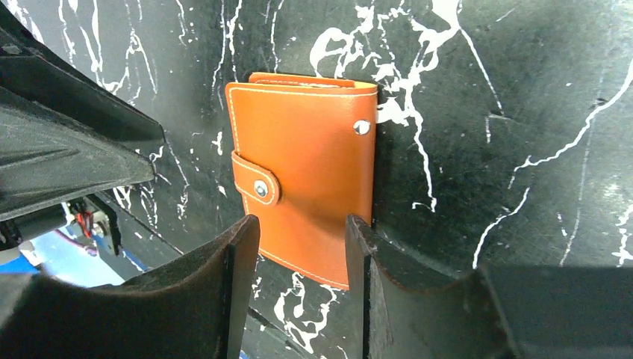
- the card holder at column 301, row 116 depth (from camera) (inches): 6
